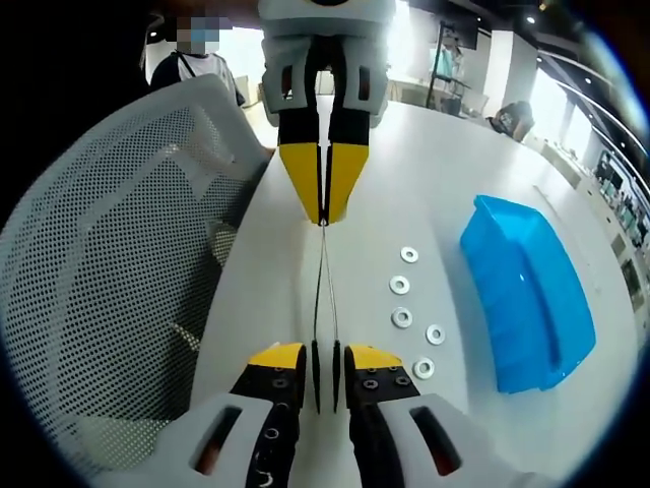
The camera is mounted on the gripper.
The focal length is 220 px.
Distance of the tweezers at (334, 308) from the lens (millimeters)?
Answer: 144 mm
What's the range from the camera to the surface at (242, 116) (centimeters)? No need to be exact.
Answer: 23 cm
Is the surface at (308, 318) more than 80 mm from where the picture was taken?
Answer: yes
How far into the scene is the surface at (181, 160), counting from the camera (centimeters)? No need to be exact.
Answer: 17 cm
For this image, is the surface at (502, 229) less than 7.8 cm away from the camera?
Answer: no
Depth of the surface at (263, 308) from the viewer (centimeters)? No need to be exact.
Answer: 14 cm
